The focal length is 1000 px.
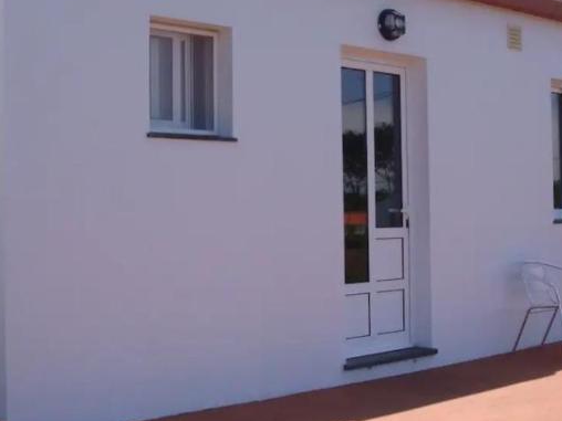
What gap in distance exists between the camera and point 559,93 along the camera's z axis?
925 centimetres

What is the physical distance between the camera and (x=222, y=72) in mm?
6263

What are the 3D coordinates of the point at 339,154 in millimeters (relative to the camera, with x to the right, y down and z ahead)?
(400, -389, 6843)

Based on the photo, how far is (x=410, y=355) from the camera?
7.30 m

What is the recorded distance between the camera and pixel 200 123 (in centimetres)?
634

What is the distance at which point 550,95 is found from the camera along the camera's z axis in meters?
8.77

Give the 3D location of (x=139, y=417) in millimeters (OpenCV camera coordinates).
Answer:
(-795, 1166, 5752)

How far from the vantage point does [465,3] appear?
7.87 meters

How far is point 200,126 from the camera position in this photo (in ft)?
20.8

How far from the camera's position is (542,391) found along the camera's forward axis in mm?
6437

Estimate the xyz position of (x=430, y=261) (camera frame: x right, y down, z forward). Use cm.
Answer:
(112, 38, 744)

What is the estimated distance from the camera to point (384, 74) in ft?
24.3
